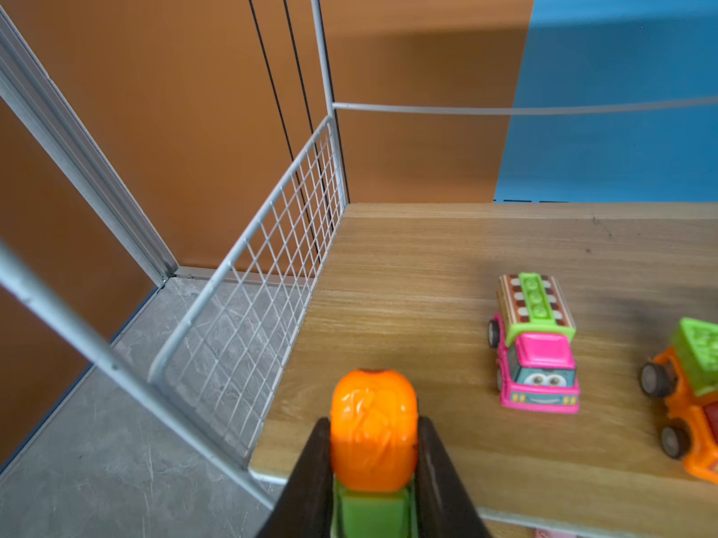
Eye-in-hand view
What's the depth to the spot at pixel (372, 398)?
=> Depth: 8.5 cm.
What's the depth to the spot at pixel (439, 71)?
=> Depth: 31.1 cm.
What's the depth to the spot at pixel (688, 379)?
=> Depth: 10.9 cm.
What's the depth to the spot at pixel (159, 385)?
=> Depth: 8.7 cm.
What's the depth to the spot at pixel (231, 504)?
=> Depth: 34.3 cm.
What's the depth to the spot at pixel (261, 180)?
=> Depth: 46.2 cm.
